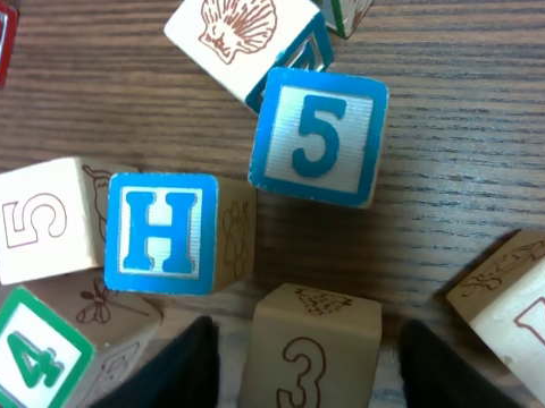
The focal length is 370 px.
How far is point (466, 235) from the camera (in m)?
0.11
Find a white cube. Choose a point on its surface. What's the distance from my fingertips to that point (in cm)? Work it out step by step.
Where the fingertips would meet: pixel (317, 337), depth ≈ 9.5 cm
White cube: pixel (47, 197), depth ≈ 9.9 cm
Forward = object depth - fingertip depth = 9.9 - 9.5 = 0.4 cm
Right of the fingertips ≈ -7.3 cm
Down from the fingertips ≈ -3.6 cm
Distance = sqrt(forward^2 + right^2 + down^2) = sqrt(0.4^2 + (-7.3)^2 + (-3.6)^2) = 8.1 cm
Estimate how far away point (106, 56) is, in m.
0.13
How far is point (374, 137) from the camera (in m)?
0.09
